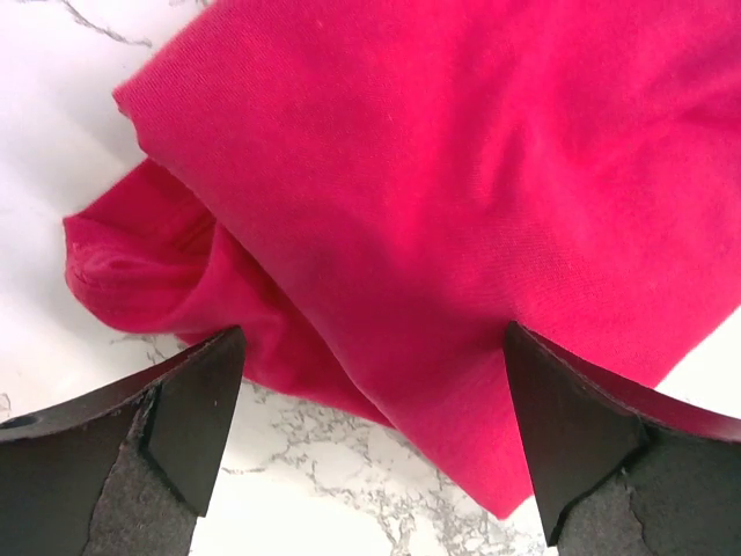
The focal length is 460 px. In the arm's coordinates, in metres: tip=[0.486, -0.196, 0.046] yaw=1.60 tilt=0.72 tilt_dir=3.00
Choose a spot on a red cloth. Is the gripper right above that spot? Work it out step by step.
Red cloth: pixel (397, 178)
Spot straight below the gripper: (372, 336)
Gap right in the image ≈ 0.004 m
Gap up in the image ≈ 0.049 m
Image right, in the arm's axes = (cos(yaw), sin(yaw)) = (cos(1.60), sin(1.60)) = (-0.029, 1.000)
Image up, in the arm's axes = (-sin(yaw), cos(yaw)) = (-1.000, -0.029)
Move = gap right · image right + gap up · image up = 0.004 · (-0.029, 1.000) + 0.049 · (-1.000, -0.029) = (-0.049, 0.003) m
New position = tip + move = (0.486, -0.196) + (-0.049, 0.003) = (0.437, -0.193) m
Length of the move = √((-0.049)² + 0.003²) = 0.049 m
Lined up (within 0.02 m)? 0.049 ≥ 0.02, so no
